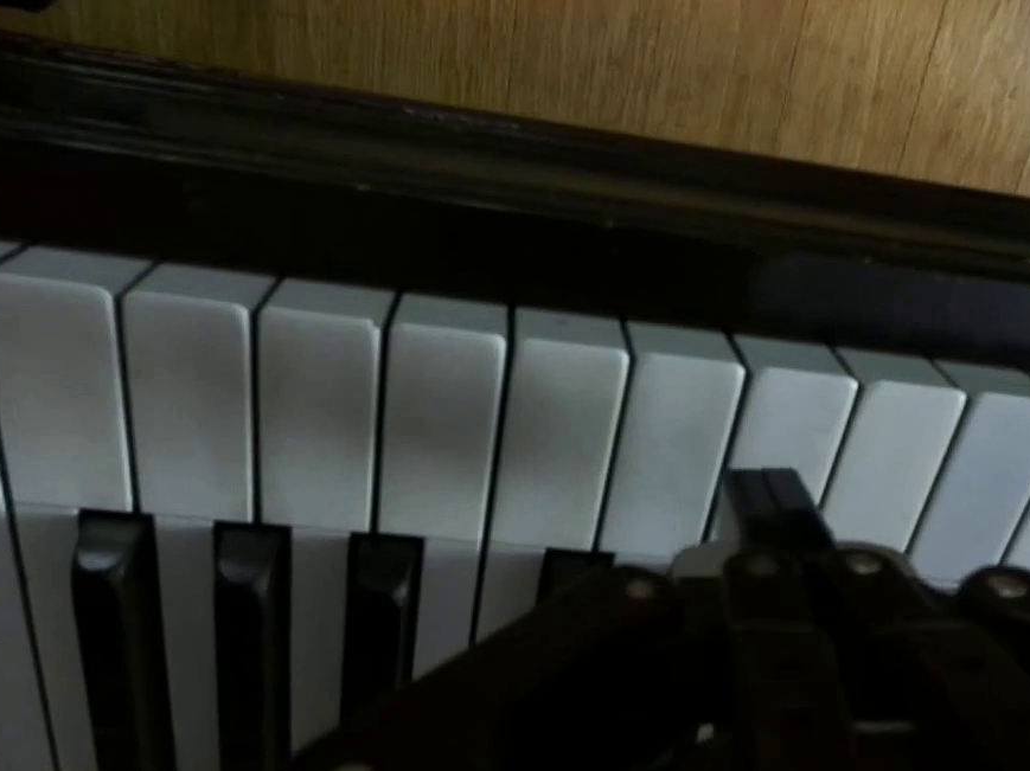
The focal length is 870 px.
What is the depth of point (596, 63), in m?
0.819
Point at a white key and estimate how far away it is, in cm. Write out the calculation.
Pixel: (567, 389)
Edges: (496, 471), (604, 485)
Size in the image = √((604 - 496)² + (485 - 471)²) = 109 px
Real size ≈ 2.2 cm
Depth = focal length × real size / size in the image = 870 × 2.2 / 109 = 17.6 cm
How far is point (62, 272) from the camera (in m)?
0.154
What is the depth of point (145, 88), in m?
0.190
